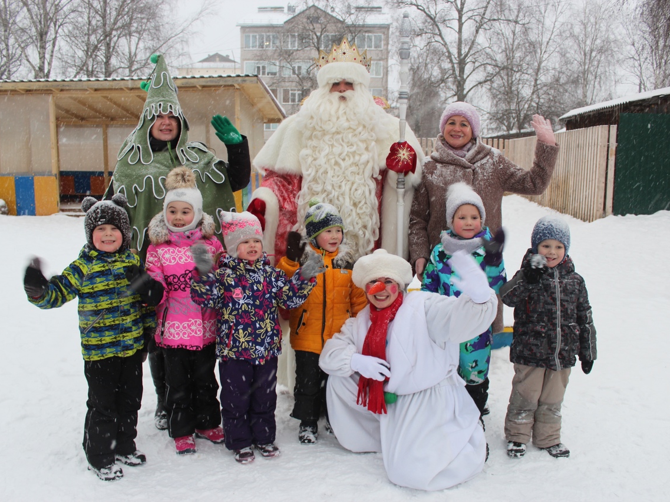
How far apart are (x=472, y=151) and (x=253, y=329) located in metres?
1.90

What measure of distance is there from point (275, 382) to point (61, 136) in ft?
55.1

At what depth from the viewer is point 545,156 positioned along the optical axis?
3322mm

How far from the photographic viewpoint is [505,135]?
2030 centimetres

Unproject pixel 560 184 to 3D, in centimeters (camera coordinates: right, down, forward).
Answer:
(516, -153, 1169)

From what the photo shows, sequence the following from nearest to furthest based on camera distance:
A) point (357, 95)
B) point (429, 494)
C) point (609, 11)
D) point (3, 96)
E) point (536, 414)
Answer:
point (429, 494) < point (536, 414) < point (357, 95) < point (3, 96) < point (609, 11)

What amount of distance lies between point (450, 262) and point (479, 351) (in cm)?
75

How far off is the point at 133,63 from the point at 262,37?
23.3 metres

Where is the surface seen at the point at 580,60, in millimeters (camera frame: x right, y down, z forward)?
(13764, -10662, 28552)

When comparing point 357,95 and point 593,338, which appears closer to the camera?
point 593,338

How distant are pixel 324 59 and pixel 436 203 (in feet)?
4.43

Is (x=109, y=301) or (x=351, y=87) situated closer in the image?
(x=109, y=301)

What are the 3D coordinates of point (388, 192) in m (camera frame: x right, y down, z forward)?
(0.37, -0.41, 3.56)

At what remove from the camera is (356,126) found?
347cm

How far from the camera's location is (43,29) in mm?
20735

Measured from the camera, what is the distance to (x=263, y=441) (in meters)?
2.94

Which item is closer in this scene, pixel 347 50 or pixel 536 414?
pixel 536 414

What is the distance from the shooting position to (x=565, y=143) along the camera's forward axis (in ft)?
37.1

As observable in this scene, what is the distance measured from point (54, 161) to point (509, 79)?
66.6ft

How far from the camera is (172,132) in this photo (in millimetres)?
3407

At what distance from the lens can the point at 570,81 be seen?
26.0 meters

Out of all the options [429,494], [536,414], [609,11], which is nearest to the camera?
[429,494]

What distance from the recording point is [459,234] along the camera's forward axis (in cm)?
305
